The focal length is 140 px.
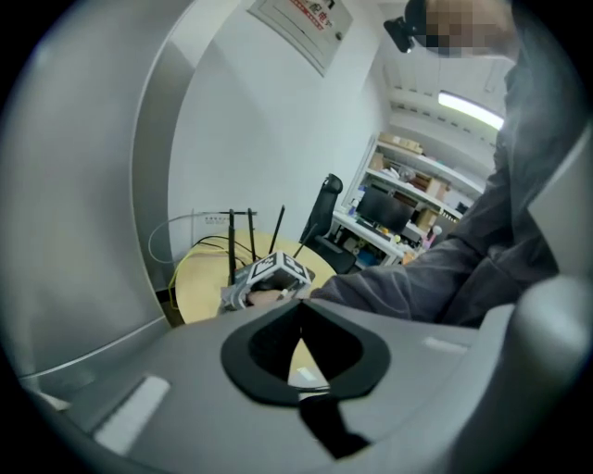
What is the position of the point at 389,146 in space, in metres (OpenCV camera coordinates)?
(1.099, -1.094, 1.363)

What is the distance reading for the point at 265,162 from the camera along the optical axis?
0.58m

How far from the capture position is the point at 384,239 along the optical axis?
136.8 centimetres

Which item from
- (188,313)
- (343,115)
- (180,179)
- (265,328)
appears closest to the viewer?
(265,328)

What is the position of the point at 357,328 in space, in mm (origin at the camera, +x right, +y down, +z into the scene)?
(31, 49, 63)

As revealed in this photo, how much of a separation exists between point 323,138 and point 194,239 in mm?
884

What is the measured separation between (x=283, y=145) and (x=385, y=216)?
139.9 cm

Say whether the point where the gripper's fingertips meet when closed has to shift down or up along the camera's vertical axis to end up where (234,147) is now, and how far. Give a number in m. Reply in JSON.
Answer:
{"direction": "up", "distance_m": 0.392}

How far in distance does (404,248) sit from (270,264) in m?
1.59

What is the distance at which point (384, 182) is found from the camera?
67.30 inches

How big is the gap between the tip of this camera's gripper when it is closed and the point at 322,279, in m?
0.47

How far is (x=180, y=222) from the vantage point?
1.461 feet

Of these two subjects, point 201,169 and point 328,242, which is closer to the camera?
point 201,169

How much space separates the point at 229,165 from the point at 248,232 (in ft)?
1.06

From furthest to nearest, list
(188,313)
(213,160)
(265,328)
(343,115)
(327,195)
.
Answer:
(327,195), (343,115), (213,160), (188,313), (265,328)

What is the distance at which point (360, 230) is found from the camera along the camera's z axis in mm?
1408

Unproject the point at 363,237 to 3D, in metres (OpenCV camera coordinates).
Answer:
(0.672, 0.016, 1.393)

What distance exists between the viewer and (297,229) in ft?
3.45

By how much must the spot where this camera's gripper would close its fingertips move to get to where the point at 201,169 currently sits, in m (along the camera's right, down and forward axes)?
(-0.361, -0.292, 0.305)

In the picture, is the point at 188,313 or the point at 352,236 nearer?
the point at 188,313

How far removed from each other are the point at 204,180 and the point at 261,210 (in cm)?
32.4

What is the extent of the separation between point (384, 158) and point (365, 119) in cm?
77.1

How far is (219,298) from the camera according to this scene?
31.5 cm

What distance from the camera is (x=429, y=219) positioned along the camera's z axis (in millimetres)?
1372

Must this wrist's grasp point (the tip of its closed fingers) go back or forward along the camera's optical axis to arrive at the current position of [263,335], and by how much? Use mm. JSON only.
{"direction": "back", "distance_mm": 45}

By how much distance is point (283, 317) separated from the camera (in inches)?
3.22
